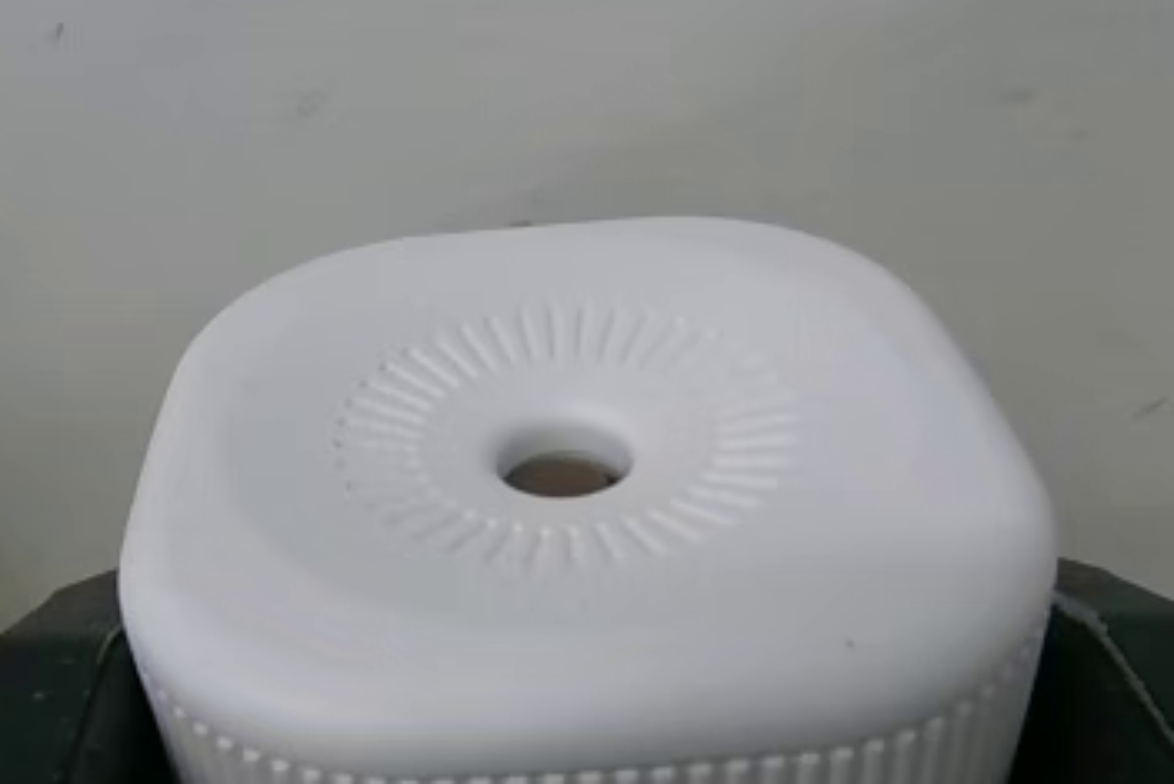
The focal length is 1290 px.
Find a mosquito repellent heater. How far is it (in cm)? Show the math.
Pixel: (588, 655)
Endpoints: (157, 724), (1041, 643)
Apparent size = √((1041 - 157)² + (724 - 643)²) = 888 px
Real size ≈ 5.0 cm
Distance from the camera = focal length · real size / apparent size = 1290 · 5.0 / 888 = 7.3 cm
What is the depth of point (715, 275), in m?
0.100
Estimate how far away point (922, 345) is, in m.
0.090
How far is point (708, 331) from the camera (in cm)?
9.4
